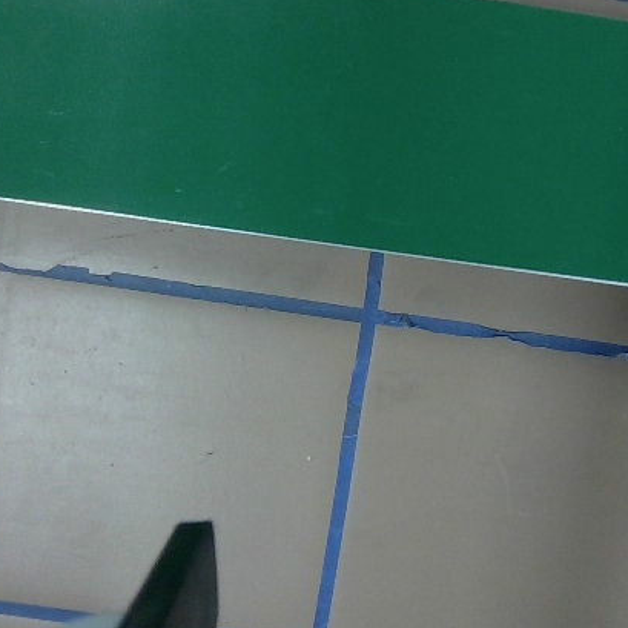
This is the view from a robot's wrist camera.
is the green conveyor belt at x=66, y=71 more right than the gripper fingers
no
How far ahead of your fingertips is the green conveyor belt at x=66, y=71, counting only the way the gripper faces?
about 10.2 inches
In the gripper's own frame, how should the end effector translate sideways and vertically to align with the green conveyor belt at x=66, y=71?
7.3 inches left, 5.7 inches up
